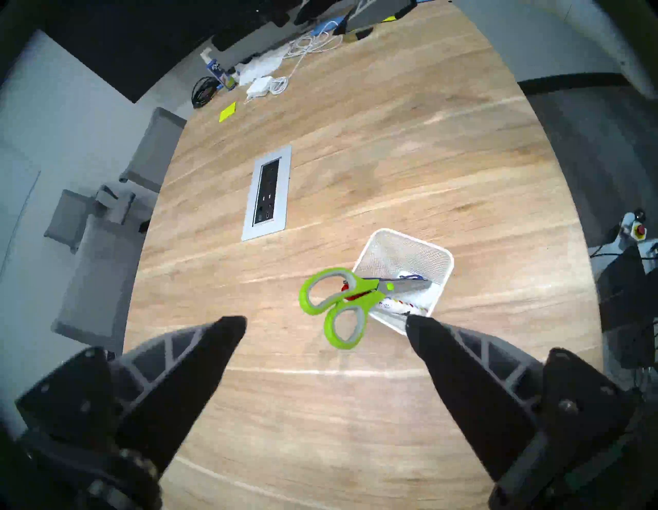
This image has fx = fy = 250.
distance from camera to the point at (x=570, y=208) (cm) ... 29.3
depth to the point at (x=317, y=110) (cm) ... 62.9
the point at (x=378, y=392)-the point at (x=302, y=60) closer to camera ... point at (x=378, y=392)
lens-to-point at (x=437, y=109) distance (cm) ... 45.8
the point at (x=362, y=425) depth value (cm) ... 31.8
